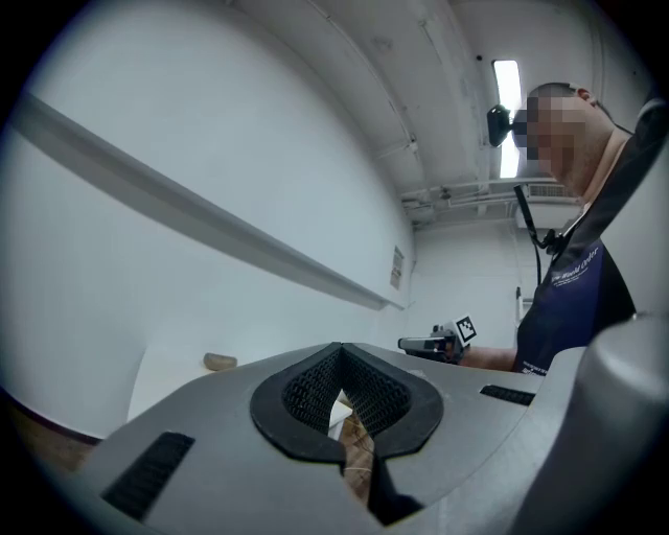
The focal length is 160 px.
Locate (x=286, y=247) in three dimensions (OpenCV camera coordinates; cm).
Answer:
(-32.4, -13.0, 97.9)

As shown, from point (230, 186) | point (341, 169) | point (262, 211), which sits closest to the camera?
point (230, 186)

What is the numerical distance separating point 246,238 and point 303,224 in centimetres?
38.9

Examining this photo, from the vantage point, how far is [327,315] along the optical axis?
4.813ft

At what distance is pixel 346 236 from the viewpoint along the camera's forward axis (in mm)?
1395

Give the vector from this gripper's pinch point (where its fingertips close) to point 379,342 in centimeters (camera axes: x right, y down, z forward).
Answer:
(65.0, 111.1, 215.9)

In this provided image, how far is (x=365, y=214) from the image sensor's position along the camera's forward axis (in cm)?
163.8

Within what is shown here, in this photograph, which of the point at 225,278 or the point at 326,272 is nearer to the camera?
the point at 225,278

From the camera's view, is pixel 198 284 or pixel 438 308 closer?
pixel 198 284

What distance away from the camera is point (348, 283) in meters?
1.709

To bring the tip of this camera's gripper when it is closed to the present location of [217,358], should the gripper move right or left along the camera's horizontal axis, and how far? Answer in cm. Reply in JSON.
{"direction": "left", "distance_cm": 60.1}

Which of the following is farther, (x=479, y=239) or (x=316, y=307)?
(x=479, y=239)

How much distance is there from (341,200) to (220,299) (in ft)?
3.935

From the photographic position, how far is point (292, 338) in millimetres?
1164

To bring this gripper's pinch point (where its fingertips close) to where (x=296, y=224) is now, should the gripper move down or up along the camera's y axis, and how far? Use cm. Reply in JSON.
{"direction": "up", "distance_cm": 33.7}

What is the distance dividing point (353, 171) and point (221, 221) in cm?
131.5

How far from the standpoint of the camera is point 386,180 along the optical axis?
2115 millimetres

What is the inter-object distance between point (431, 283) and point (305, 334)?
2453 mm

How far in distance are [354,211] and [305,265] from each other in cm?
72.0

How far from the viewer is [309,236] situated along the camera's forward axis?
108.3cm

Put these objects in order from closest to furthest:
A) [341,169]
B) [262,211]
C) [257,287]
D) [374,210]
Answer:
1. [262,211]
2. [257,287]
3. [341,169]
4. [374,210]

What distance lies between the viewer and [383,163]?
203.1cm

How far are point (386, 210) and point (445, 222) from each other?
5.524 ft

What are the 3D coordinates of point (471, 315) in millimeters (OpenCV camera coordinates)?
(2186, 778, 2053)

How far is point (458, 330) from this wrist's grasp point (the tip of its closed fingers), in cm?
34.3

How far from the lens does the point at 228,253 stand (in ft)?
2.739

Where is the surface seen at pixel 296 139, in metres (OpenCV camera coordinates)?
(-0.299, -0.932, 0.942)
